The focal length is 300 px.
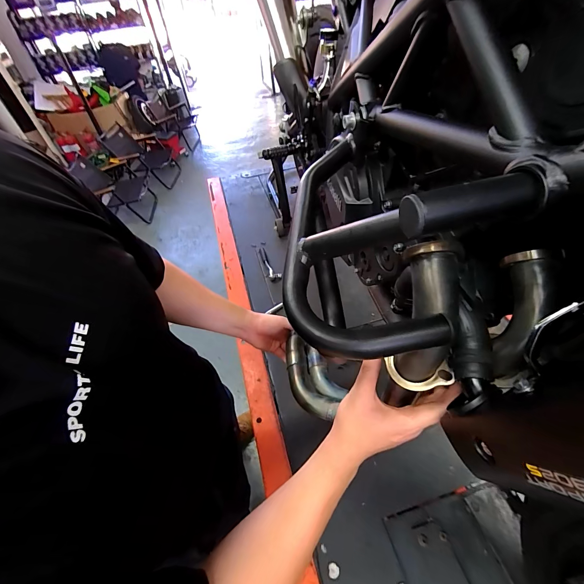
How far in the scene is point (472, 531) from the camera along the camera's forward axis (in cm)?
58.1

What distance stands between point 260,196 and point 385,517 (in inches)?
55.35

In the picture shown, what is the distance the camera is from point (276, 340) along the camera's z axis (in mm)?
688

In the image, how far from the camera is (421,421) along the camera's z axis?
0.32 m

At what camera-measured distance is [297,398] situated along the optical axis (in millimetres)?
570

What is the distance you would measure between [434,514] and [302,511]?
0.45m

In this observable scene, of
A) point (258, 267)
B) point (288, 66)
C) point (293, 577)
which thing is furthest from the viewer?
point (258, 267)

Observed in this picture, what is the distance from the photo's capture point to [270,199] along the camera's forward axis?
1505 millimetres

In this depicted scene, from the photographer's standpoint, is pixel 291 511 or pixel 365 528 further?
pixel 365 528

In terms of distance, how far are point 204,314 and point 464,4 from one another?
54.8cm

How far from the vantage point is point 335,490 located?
34.5 centimetres

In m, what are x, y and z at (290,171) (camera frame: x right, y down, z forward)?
(-0.010, -0.679, 1.683)

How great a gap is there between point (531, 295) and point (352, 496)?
1.908 feet

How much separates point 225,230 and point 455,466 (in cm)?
115.3

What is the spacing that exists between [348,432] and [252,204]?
1360 mm

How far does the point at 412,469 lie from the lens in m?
0.67

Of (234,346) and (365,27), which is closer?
(365,27)

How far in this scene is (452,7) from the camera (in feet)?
0.70

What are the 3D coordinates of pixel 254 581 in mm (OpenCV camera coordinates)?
(-38, 294, 302)

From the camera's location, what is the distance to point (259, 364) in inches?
35.10

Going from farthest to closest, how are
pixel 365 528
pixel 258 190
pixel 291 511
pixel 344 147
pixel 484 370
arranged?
pixel 258 190 > pixel 365 528 > pixel 344 147 > pixel 291 511 > pixel 484 370

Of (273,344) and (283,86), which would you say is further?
(283,86)

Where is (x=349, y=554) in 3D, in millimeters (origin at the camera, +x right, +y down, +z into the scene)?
(113, 516, 584)
